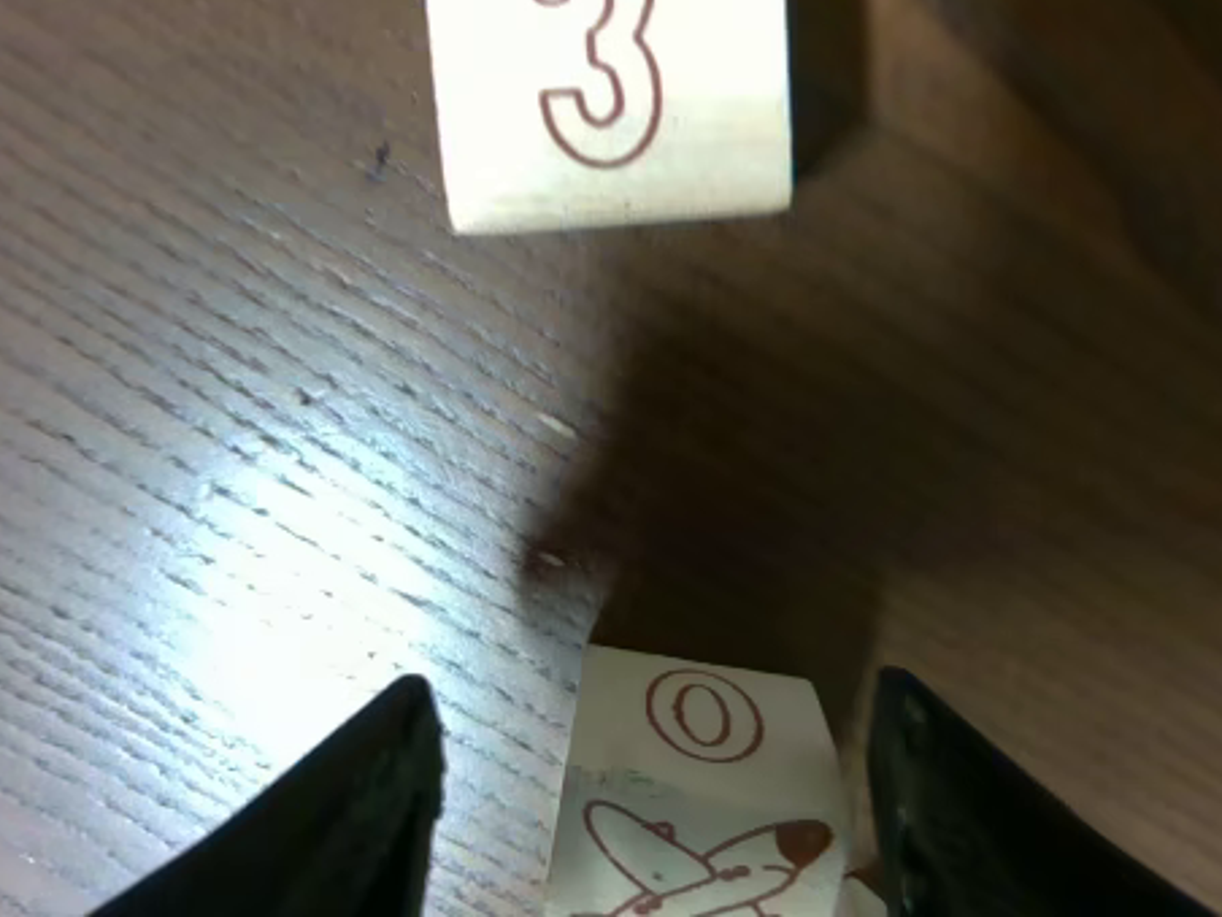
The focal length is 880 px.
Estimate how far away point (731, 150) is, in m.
0.075
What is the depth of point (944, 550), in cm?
11.4
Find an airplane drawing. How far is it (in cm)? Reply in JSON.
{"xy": [685, 875], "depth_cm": 9.1}
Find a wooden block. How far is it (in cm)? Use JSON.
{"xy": [606, 41], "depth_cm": 7.3}
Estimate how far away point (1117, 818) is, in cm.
12.2
